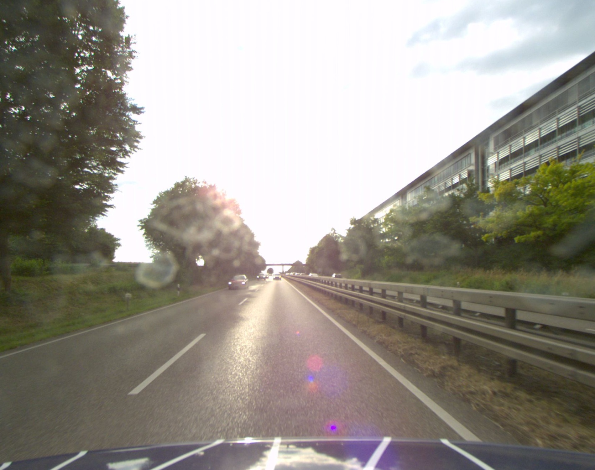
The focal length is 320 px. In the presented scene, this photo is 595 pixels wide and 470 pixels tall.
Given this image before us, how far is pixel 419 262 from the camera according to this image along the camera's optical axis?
58160 millimetres

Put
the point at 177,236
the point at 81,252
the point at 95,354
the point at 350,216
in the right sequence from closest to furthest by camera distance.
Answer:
the point at 95,354 → the point at 81,252 → the point at 177,236 → the point at 350,216

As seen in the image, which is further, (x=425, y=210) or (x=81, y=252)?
(x=425, y=210)

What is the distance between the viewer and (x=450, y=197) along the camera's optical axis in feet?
134

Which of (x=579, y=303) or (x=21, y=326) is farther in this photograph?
(x=579, y=303)

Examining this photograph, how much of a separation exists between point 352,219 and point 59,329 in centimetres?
5617

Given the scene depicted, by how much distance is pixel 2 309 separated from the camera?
1095 centimetres

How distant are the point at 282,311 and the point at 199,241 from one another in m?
29.2

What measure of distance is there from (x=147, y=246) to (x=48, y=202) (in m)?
17.3

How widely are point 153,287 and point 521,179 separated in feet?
104

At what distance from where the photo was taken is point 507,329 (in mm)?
9228

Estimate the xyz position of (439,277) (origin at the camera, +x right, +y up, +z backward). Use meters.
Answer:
(14.53, -4.54, -34.28)

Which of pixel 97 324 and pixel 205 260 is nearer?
pixel 97 324

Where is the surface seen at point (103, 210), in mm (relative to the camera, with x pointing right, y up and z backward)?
(-9405, 1116, -15312)

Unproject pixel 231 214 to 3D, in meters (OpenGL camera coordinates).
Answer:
(-10.64, 3.12, -51.38)

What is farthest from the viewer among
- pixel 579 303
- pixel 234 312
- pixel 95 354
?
pixel 579 303

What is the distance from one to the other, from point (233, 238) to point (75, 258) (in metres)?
25.6

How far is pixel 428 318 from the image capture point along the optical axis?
629 centimetres

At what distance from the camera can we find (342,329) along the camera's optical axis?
882cm

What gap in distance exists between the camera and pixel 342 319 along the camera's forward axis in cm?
1064

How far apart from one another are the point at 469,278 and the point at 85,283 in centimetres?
2958

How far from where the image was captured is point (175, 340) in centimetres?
774

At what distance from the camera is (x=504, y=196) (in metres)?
29.7
